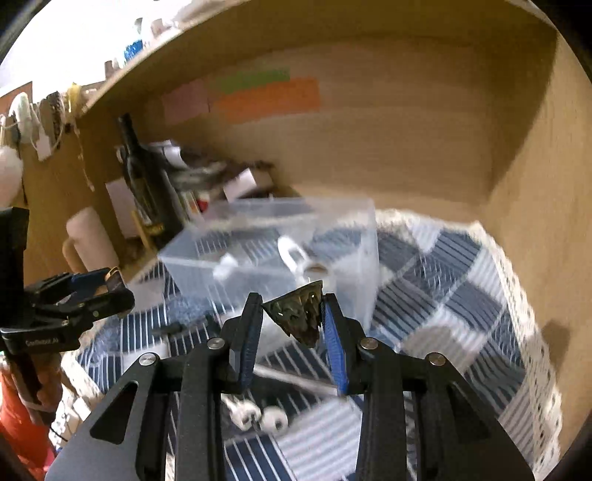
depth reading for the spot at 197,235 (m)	0.32
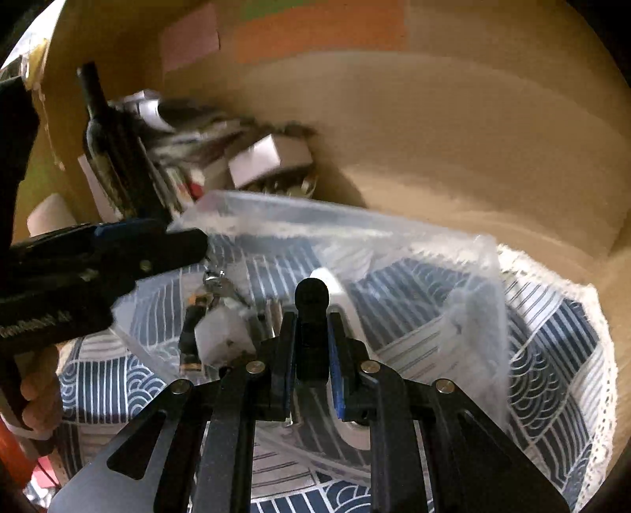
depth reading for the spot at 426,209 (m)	0.26
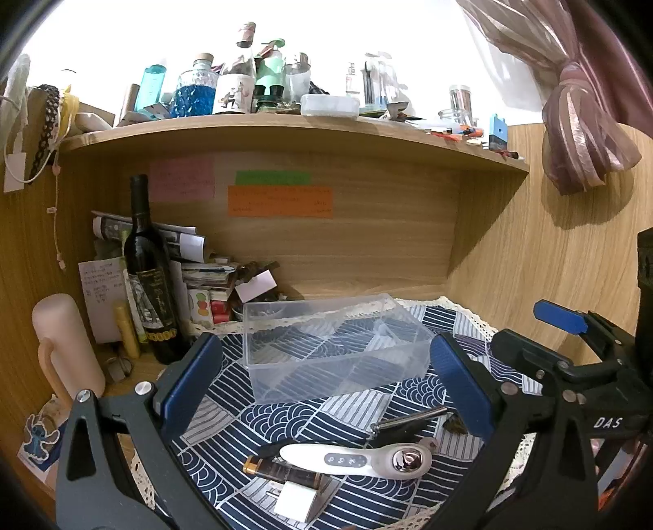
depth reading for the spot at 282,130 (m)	0.26
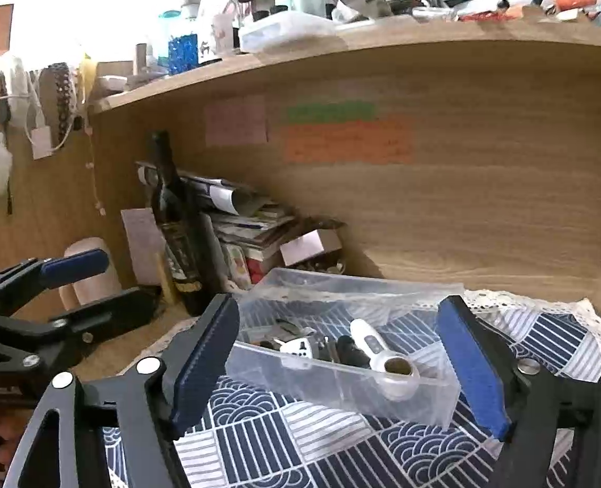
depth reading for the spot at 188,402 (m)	0.07
